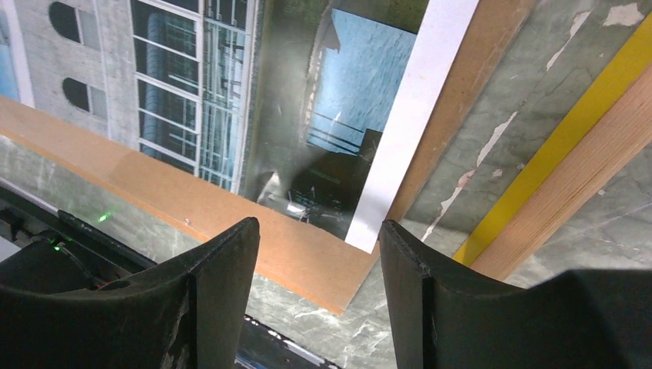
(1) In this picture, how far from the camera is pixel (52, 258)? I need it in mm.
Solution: 264 mm.
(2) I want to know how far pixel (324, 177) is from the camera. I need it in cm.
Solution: 15.5 cm.
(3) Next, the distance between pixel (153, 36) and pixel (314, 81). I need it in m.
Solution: 0.081 m.
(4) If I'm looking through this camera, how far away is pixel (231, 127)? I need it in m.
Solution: 0.160 m.
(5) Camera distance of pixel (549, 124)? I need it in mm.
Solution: 117 mm.
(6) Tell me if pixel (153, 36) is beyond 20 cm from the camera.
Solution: No.
